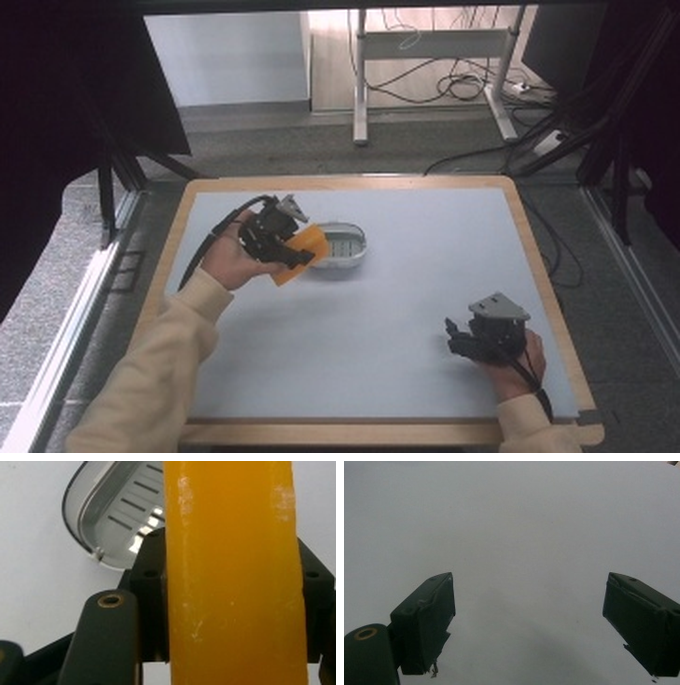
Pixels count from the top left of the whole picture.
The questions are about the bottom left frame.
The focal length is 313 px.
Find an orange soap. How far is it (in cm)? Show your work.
Location: (232, 562)
Edge pixels: (167, 564), (300, 558)
Apparent size = sqrt((300 - 167)^2 + (564 - 558)^2) = 133 px
Physical size: about 3.4 cm
Depth = focal length * physical size / apparent size = 313 * 3.4 / 133 = 8.0 cm
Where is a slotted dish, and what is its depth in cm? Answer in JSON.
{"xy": [117, 510], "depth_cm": 22.8}
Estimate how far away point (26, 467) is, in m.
0.281
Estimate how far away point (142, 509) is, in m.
0.222
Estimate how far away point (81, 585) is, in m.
0.249
